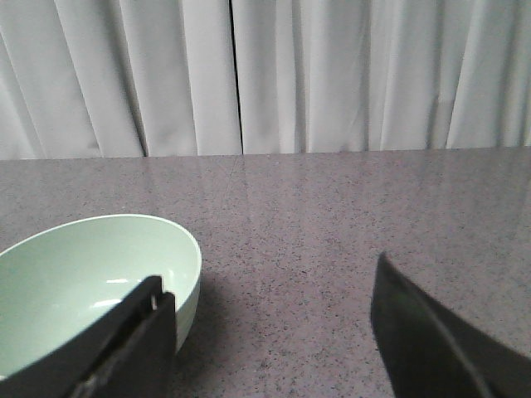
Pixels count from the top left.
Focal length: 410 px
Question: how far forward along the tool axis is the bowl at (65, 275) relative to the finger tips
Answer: The axial distance from the jaws to the bowl at (65, 275) is 0.265 m.

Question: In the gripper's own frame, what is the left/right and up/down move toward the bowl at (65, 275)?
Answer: The sideways and vertical offset from the gripper's axis to the bowl at (65, 275) is 0.207 m to the left and 0.160 m down.

